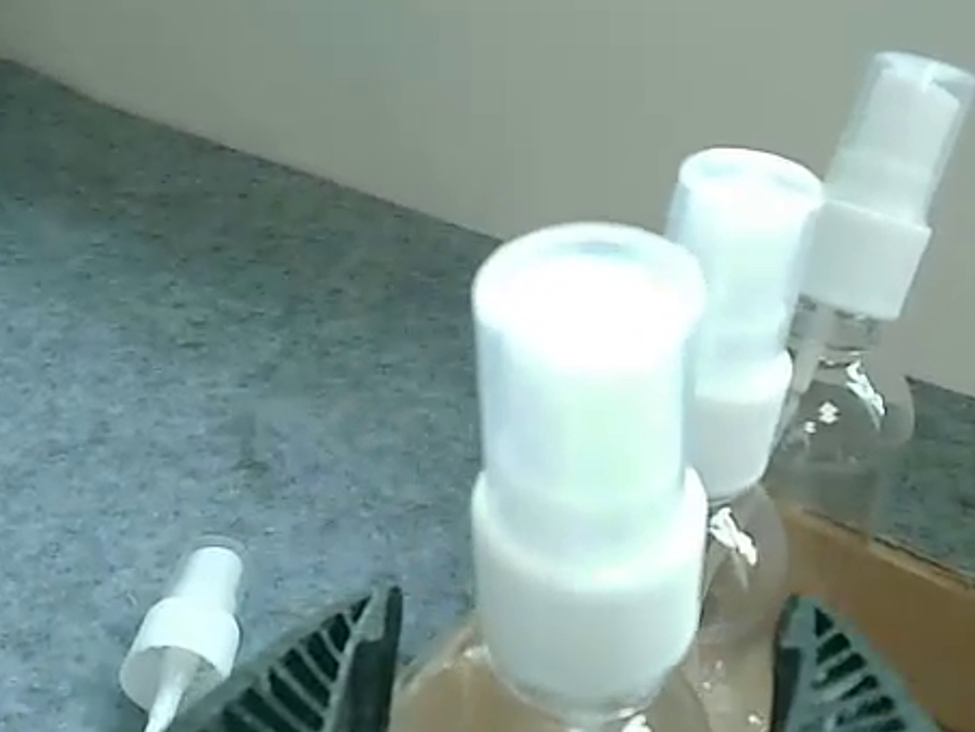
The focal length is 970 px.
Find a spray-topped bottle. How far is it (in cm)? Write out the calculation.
Location: (846, 418)
Endpoints: (826, 515), (912, 56)
Span in the image = √((912 - 826)² + (515 - 56)²) = 467 px
True span ≈ 8.2 cm
Depth = focal length × true span / span in the image = 970 × 8.2 / 467 = 17.0 cm
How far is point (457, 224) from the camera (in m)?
0.454
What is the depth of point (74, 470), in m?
0.284
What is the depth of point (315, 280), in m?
0.392
